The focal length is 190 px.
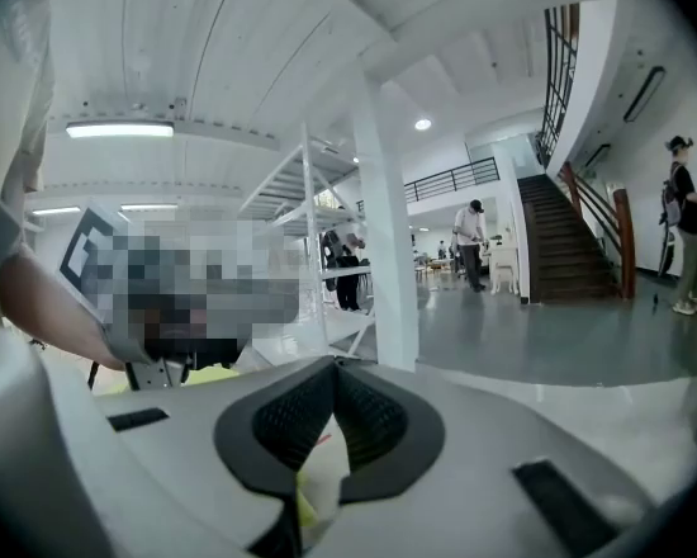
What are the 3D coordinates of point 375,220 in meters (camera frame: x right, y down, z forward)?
(0.191, -0.402, 1.262)

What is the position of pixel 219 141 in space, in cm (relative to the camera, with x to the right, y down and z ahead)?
(-155.7, -164.5, 165.7)

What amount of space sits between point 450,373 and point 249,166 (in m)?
3.902

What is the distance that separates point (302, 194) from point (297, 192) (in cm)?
9.5

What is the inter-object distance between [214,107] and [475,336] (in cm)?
357.1

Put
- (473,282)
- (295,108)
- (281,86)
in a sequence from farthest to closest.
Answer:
(473,282) > (295,108) > (281,86)

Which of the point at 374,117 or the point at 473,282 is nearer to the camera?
the point at 374,117

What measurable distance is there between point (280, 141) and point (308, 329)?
8.181 feet

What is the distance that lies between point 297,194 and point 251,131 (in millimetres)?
1241

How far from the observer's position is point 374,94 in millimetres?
1120

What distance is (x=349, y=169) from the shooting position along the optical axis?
1.466 m

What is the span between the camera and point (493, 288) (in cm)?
281.2

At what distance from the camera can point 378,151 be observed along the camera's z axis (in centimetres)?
114.3

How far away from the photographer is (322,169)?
4.586 ft

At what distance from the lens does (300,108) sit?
1.658m

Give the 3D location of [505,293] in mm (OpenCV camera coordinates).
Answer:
(2546, 295, 2676)

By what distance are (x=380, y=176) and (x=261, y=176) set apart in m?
3.089

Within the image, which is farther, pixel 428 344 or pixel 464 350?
pixel 428 344

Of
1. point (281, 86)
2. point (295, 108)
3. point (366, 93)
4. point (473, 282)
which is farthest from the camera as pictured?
point (473, 282)

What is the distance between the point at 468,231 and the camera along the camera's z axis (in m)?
3.096

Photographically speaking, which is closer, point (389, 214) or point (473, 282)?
point (389, 214)

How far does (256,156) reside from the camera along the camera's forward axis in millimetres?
2480

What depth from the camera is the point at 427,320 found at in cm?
223.6
